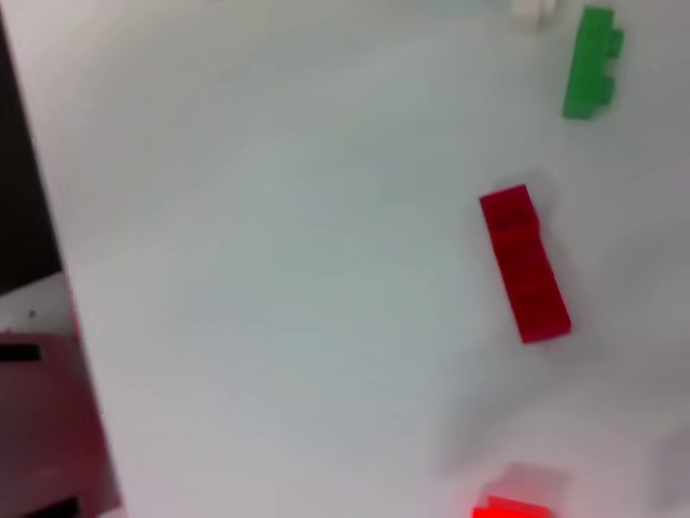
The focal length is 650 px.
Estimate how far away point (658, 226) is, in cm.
21.0
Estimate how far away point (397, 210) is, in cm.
22.7
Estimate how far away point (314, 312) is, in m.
0.228
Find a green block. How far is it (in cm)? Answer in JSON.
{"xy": [599, 42], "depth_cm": 20.7}
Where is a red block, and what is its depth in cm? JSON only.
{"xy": [540, 312], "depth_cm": 20.6}
